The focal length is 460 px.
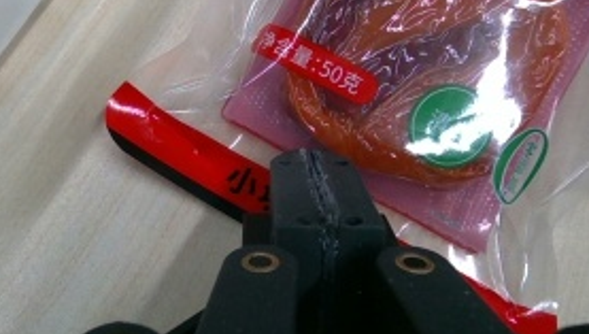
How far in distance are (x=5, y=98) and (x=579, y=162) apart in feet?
0.502

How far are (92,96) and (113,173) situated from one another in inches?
0.84

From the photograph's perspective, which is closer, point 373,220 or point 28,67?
point 373,220

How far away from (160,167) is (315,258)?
0.170 feet

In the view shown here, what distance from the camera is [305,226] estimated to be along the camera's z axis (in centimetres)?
7.5

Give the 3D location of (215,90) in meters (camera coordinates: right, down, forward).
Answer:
(-0.021, -0.020, 0.120)

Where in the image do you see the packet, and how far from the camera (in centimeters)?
(411,64), 10.4 centimeters

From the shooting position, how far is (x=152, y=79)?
0.118 metres

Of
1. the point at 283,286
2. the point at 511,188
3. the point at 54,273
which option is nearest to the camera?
the point at 283,286

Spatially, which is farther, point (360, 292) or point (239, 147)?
point (239, 147)

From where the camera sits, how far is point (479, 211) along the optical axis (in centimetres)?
11.9

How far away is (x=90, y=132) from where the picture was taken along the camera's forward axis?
0.112 metres

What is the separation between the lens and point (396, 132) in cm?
11.2

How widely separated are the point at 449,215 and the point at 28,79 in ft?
0.365

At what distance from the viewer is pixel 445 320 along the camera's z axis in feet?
0.195

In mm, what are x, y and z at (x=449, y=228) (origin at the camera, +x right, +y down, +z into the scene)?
(38, 15, 117)

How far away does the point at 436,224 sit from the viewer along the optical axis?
4.47 inches

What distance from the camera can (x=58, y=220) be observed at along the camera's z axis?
10.4 centimetres
